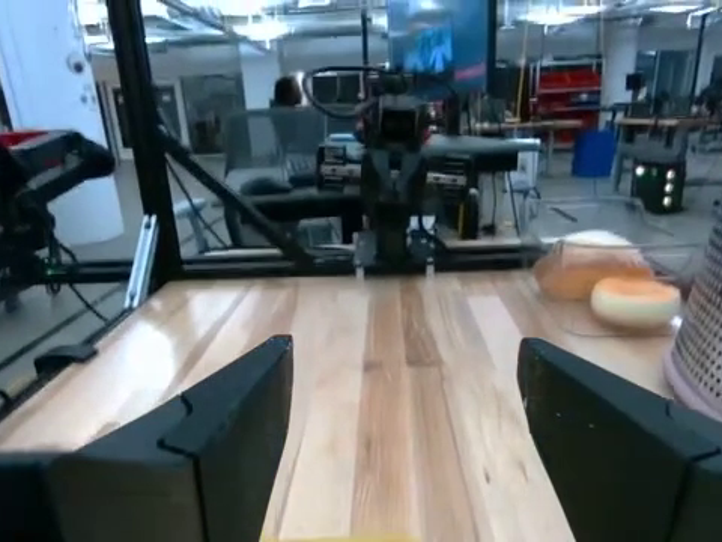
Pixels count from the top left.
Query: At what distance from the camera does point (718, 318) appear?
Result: About 36.9 cm
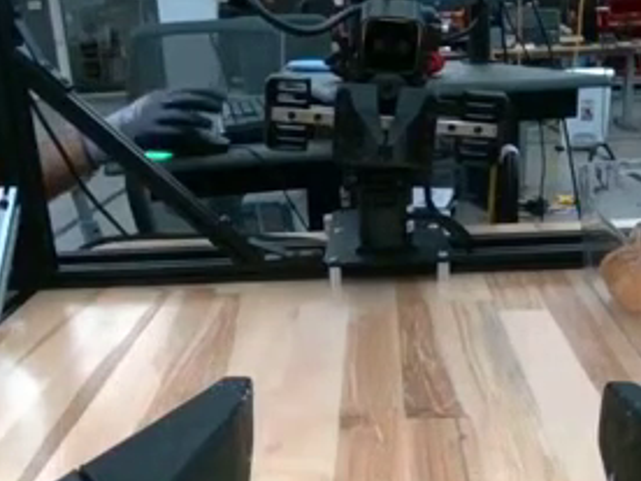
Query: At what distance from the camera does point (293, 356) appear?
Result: About 59.3 cm
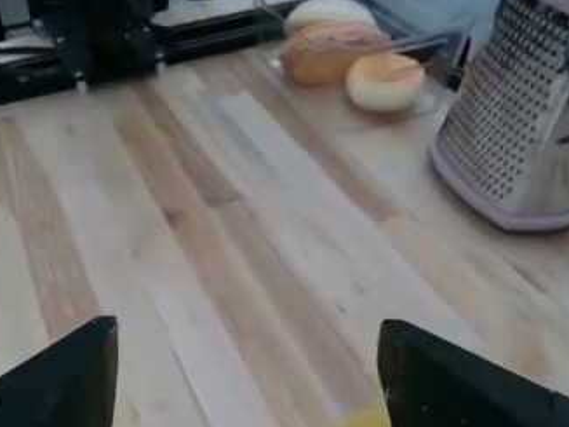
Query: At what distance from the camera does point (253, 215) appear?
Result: About 54.8 cm
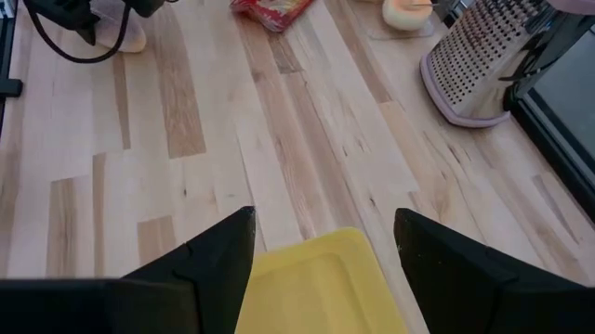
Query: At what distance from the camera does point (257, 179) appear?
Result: About 38.2 cm
